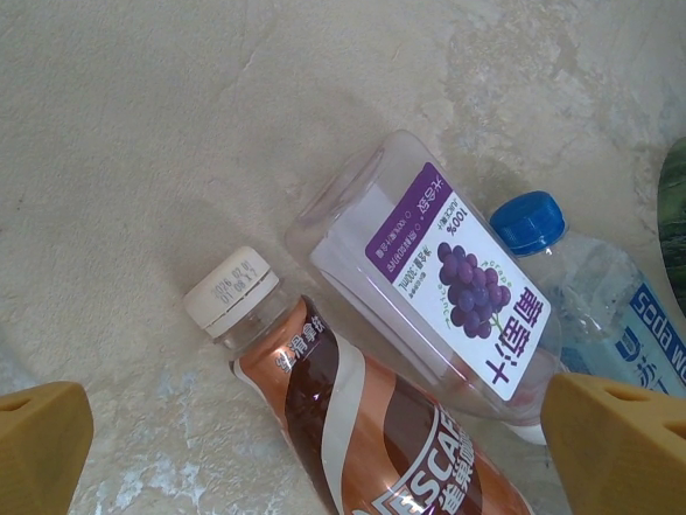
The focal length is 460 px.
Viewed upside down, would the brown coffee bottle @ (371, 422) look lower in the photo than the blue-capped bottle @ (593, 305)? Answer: no
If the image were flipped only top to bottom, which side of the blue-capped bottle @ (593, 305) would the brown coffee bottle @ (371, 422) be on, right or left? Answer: left
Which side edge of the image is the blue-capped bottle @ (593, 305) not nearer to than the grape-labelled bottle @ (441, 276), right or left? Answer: left
